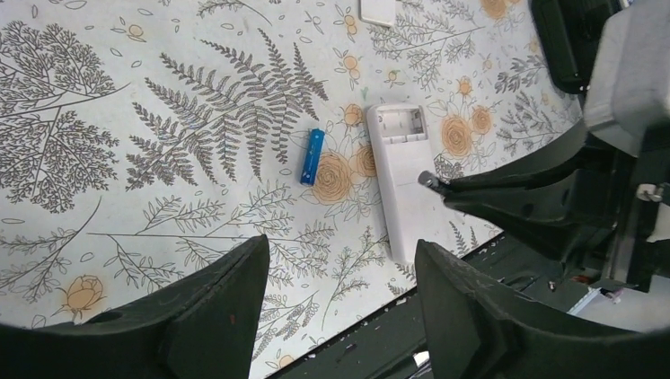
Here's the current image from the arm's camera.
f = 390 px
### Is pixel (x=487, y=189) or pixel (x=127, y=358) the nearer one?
Pixel (x=127, y=358).

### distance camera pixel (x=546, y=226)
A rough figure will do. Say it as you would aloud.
Twenty centimetres.

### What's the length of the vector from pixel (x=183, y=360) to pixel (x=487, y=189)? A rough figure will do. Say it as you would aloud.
Twenty centimetres.

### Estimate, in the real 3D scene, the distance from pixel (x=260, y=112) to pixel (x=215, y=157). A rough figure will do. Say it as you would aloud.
Five centimetres.

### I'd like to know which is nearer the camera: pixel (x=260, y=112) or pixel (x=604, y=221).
Pixel (x=604, y=221).

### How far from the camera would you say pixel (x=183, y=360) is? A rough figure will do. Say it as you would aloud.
Seven centimetres.

